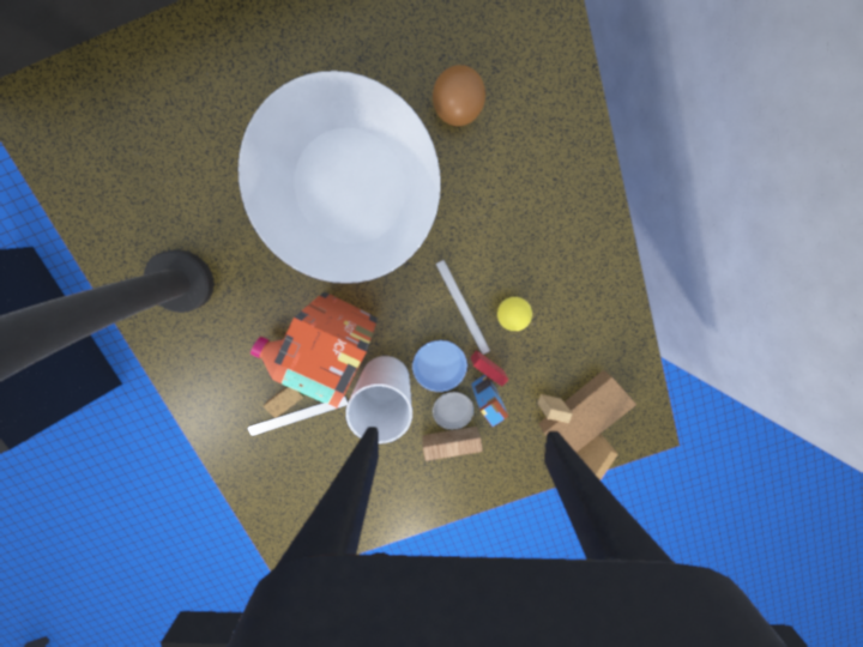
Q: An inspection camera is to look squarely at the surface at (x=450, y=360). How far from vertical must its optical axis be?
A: 0°
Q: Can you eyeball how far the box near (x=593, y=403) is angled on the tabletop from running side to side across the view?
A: 44°
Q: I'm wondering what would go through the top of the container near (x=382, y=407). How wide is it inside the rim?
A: 3 inches
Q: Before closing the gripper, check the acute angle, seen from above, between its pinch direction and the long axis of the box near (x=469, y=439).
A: 10°
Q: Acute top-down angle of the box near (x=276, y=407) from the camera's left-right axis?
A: 37°
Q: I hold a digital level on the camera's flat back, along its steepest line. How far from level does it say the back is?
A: 16°
